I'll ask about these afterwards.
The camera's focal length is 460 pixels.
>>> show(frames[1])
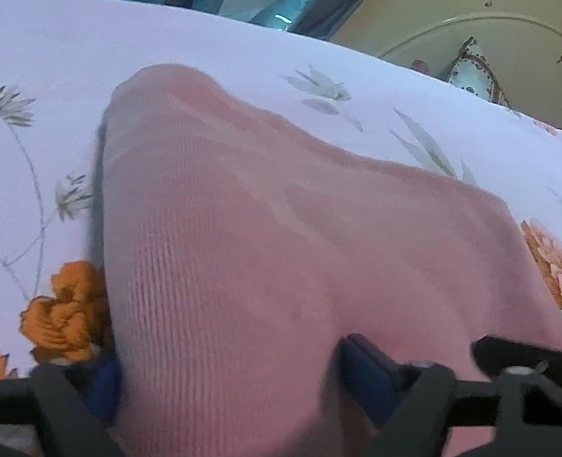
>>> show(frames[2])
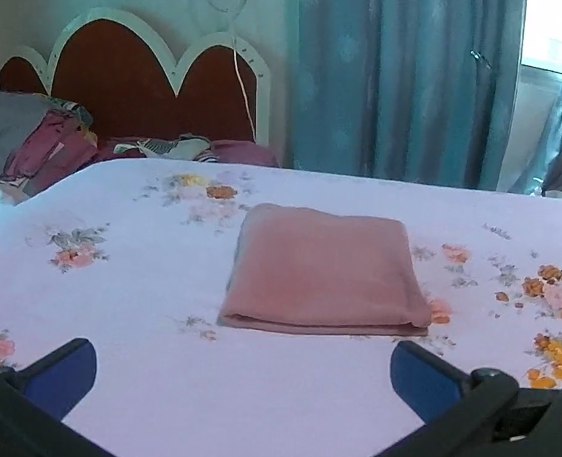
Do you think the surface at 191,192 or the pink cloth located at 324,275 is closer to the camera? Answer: The pink cloth located at 324,275.
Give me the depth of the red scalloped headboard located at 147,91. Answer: Approximately 66.7 inches.
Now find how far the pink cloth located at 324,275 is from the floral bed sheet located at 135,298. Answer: Approximately 8.9 inches.
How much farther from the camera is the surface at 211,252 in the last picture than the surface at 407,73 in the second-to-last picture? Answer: 6.6 inches.
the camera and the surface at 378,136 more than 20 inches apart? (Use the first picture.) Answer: No.
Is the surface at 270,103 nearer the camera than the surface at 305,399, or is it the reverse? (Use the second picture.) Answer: The surface at 305,399.
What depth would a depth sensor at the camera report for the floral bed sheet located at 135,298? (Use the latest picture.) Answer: Approximately 19.3 inches.
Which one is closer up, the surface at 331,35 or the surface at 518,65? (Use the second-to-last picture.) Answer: The surface at 331,35.
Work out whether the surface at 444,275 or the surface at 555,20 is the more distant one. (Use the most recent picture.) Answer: The surface at 555,20.
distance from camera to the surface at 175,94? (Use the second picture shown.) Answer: Approximately 66.6 inches.
